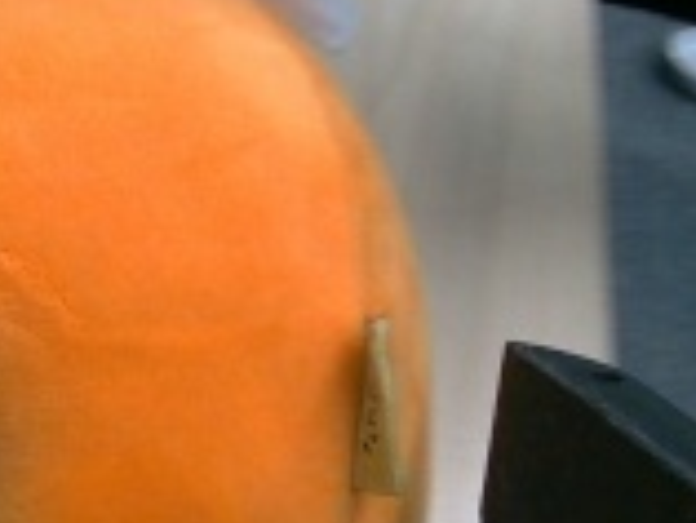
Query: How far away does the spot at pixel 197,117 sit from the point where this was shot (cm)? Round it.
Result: It's about 11 cm away.
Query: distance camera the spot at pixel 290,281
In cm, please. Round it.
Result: Maybe 11 cm.
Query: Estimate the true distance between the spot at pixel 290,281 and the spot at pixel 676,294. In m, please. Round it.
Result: Straight line: 1.23 m.
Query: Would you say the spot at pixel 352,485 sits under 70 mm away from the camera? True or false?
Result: false
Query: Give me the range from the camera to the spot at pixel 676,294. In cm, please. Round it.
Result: About 128 cm from the camera.
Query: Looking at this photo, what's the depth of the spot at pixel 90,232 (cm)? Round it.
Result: About 11 cm from the camera.
